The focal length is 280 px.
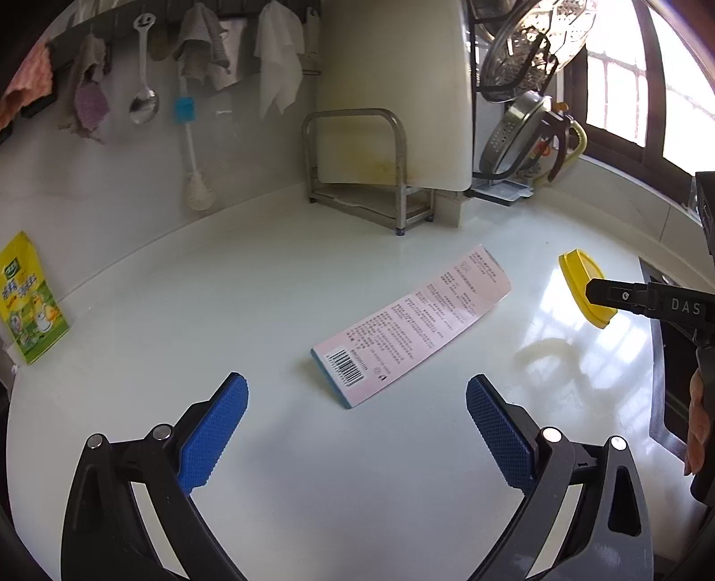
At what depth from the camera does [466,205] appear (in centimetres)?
37.6

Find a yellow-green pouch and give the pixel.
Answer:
(28, 300)

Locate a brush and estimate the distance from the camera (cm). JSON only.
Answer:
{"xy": [190, 147], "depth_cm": 30.2}

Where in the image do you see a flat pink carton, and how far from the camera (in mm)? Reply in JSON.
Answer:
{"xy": [414, 324], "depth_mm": 211}

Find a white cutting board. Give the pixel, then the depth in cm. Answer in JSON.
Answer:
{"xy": [417, 89], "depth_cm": 25.0}

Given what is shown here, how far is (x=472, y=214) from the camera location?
404 millimetres

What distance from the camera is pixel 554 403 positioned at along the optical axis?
158mm

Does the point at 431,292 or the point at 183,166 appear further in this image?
the point at 183,166

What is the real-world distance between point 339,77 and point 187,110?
0.771ft

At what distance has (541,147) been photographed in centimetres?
36.6

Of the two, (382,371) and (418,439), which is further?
(382,371)

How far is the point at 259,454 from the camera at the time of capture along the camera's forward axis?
5.78 inches

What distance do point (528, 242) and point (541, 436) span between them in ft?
1.229

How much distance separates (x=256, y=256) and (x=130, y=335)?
0.194 meters

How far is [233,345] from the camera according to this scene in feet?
0.727

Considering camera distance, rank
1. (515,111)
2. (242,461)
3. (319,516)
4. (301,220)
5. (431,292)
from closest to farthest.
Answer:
1. (319,516)
2. (242,461)
3. (431,292)
4. (515,111)
5. (301,220)

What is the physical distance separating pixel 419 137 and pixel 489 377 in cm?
26.7

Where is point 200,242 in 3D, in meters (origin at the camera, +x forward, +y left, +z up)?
(0.382, 0.252, 0.090)

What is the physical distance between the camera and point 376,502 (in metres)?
0.123

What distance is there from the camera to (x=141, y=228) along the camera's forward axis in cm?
30.8

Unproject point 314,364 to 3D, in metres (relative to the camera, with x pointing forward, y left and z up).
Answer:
(0.205, 0.033, -0.050)
